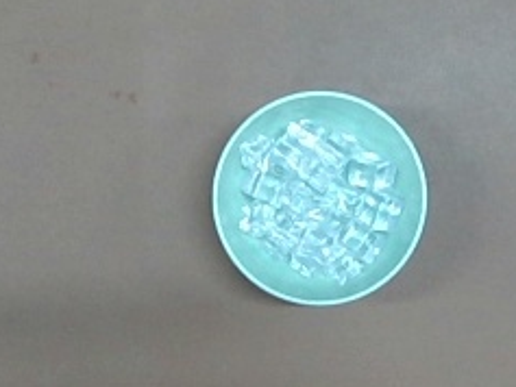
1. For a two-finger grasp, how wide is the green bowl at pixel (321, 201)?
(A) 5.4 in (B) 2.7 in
(A)
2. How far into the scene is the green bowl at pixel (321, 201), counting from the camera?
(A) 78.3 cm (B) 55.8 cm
(B)
